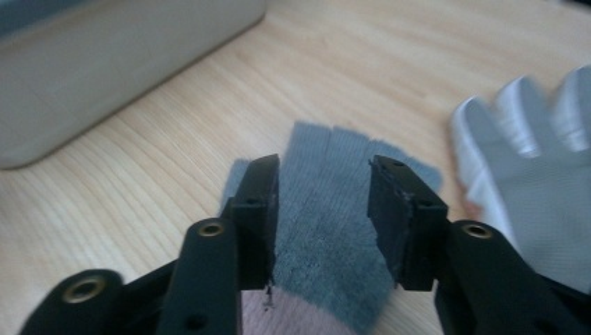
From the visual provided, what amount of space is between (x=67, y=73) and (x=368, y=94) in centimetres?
19.1

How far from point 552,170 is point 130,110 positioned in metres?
0.255

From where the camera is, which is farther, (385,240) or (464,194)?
(464,194)

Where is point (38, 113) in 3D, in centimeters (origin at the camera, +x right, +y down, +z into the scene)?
(-15.1, -3.2, 17.7)

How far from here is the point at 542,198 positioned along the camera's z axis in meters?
0.132

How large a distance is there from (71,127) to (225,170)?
10.8 cm

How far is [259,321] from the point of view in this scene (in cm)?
12.9

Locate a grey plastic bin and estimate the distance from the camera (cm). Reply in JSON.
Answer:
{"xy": [105, 63], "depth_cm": 18.8}

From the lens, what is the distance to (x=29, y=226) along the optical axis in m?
0.170

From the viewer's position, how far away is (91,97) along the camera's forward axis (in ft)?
0.638

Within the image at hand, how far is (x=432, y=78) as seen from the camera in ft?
0.741

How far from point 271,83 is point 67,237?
0.531 feet

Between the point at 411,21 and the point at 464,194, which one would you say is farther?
the point at 411,21

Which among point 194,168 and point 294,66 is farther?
point 294,66

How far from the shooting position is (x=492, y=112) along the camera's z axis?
0.179 meters

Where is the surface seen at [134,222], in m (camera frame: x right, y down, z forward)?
(-0.090, 0.030, 0.169)

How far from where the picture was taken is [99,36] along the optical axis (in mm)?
177

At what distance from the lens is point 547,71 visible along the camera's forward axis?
0.226m
